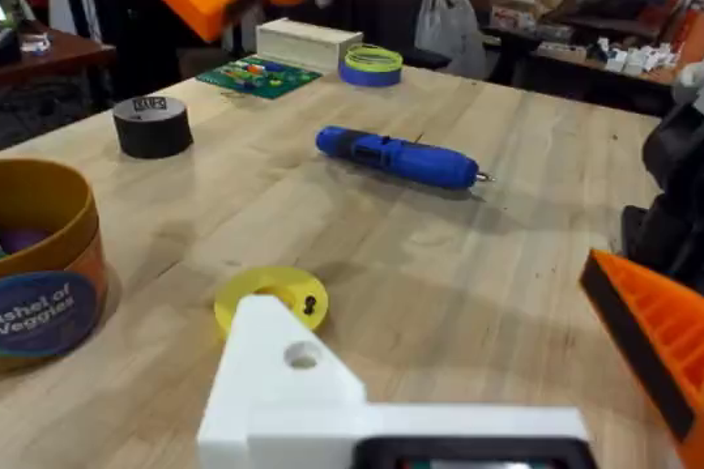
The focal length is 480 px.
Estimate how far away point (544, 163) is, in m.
0.657
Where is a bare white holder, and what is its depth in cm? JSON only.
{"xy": [291, 378], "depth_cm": 12.3}
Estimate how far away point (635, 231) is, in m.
0.502
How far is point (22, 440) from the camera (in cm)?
28.3
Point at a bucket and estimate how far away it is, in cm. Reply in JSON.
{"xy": [21, 272], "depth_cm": 27.6}
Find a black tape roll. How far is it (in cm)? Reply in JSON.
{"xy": [152, 127], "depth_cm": 56.1}
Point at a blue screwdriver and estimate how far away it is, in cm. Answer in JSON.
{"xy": [399, 154], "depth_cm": 56.4}
